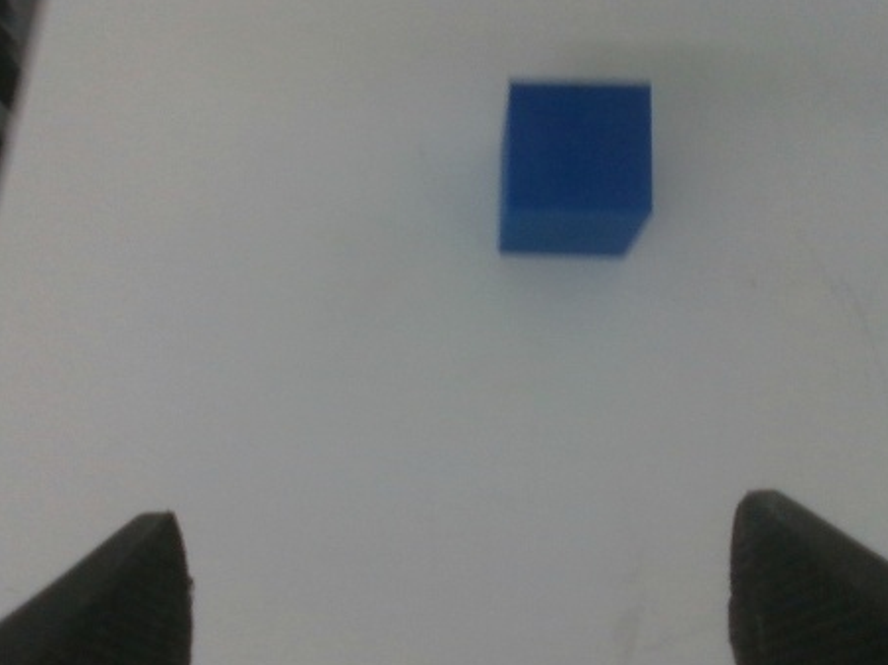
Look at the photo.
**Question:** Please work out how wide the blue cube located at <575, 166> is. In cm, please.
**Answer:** 4.9 centimetres.

